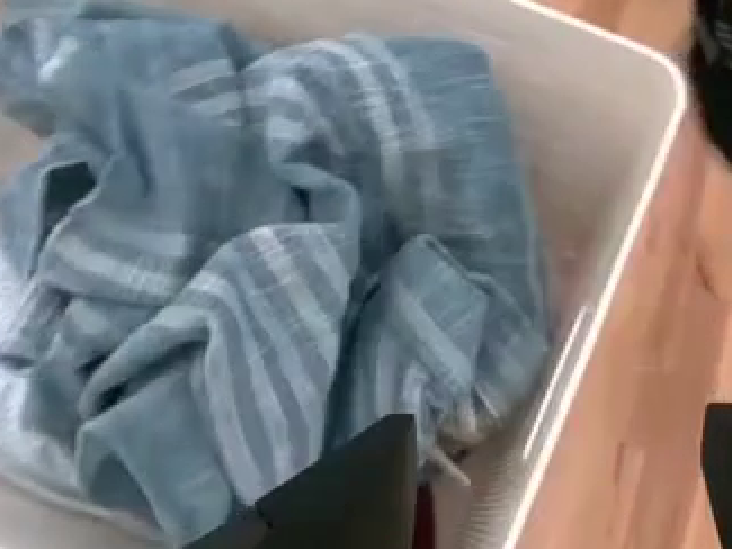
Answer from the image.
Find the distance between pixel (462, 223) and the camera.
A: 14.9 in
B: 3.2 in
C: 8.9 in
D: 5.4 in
A
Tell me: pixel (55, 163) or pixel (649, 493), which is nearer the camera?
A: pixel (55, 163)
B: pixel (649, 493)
A
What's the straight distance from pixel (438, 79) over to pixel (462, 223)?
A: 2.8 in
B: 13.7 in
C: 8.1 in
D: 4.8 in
A
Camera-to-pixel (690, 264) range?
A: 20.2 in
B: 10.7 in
A
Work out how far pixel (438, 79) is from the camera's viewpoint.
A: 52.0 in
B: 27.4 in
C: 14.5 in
C
